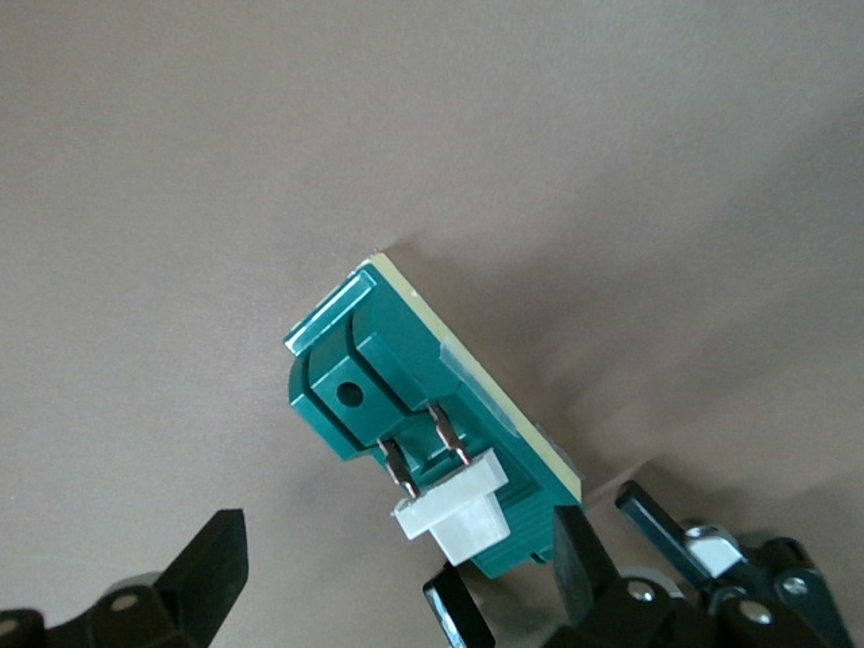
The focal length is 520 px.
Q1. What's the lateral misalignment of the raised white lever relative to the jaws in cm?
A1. From here, 1.6 centimetres right.

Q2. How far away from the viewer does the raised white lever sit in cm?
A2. Maybe 16.4 centimetres.

